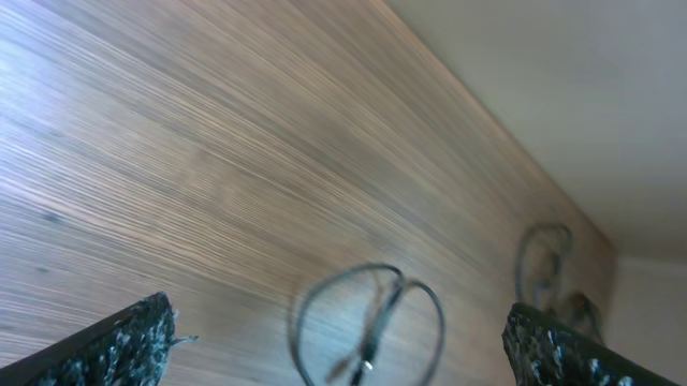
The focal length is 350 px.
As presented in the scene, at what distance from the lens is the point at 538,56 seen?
1.405 feet

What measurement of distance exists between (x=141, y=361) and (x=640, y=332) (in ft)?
3.297

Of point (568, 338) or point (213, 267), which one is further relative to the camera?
point (213, 267)

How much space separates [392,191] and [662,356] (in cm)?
73.9

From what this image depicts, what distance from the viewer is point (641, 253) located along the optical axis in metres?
0.795

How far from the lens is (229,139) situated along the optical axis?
332 mm

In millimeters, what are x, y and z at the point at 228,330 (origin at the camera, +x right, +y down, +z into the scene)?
(-110, 130, 329)

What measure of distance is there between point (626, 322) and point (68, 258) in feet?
3.371

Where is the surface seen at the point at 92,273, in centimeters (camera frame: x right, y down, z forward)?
(-19.9, 6.3, 27.2)

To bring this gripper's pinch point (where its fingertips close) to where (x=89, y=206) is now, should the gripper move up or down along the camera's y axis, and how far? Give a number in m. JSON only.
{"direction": "up", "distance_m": 0.024}

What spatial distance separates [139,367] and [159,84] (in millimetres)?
281

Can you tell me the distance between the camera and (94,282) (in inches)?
10.74

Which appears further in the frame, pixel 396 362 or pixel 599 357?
pixel 396 362

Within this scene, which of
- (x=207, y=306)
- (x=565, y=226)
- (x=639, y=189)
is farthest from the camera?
(x=565, y=226)

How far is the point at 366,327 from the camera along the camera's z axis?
1.372ft

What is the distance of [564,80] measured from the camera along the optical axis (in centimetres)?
44.7

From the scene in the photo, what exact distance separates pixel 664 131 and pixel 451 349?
1.352 feet

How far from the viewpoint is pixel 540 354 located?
80 millimetres

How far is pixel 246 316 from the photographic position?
339mm

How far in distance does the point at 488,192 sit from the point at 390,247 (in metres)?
0.219

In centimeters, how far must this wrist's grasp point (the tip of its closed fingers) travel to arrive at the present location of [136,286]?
26.2

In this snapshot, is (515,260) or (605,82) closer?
(605,82)

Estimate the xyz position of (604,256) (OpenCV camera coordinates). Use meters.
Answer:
(0.603, 0.146, 0.797)

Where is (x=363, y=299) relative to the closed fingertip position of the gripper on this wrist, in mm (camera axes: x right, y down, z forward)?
(24, 93, 322)

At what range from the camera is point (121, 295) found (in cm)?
28.2

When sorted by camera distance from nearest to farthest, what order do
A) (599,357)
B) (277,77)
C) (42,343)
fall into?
(599,357), (42,343), (277,77)

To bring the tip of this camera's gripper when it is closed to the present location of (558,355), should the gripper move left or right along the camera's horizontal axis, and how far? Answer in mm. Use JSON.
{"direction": "right", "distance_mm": 47}
